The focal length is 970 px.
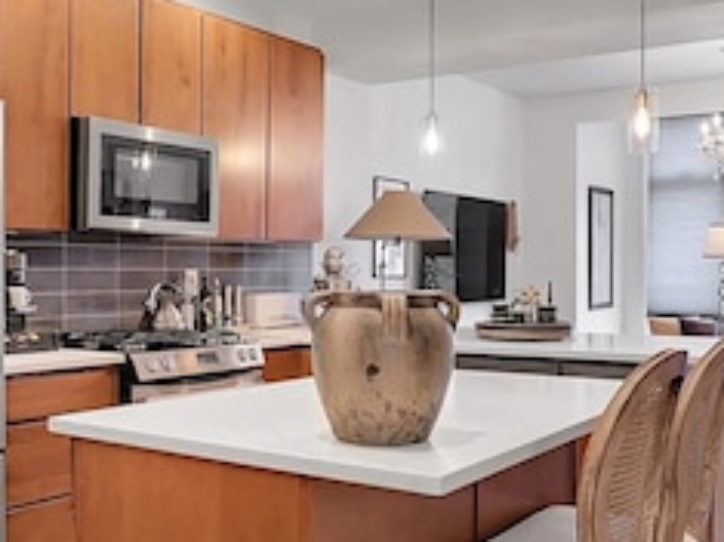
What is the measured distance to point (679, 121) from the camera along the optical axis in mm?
9045

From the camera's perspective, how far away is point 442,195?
7477mm

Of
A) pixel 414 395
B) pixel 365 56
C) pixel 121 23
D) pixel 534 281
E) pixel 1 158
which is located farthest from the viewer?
pixel 534 281

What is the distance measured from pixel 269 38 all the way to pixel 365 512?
3456mm

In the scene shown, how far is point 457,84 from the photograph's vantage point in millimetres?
7910

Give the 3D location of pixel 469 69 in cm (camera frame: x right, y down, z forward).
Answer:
(62, -119, 579)

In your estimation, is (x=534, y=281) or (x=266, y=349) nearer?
(x=266, y=349)

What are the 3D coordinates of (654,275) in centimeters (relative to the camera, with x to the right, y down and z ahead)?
(271, 5, 927)

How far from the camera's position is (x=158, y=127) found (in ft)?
13.6

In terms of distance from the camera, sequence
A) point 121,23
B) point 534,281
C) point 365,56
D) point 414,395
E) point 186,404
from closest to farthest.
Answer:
point 414,395 < point 186,404 < point 121,23 < point 365,56 < point 534,281

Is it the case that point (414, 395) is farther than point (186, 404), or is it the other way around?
point (186, 404)

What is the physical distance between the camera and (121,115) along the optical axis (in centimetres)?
399

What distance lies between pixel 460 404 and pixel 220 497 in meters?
0.75

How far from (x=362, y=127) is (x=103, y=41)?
2737 millimetres

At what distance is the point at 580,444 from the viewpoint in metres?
3.24

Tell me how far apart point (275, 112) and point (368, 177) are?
1696 millimetres

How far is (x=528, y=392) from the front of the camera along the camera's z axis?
256 cm

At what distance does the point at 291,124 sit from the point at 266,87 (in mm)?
270

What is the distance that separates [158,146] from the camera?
160 inches

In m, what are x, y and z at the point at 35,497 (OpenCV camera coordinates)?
(-1.12, 0.77, 3.21)

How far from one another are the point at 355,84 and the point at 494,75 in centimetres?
217

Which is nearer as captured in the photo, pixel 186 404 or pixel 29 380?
pixel 186 404

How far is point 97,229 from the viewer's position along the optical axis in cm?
381
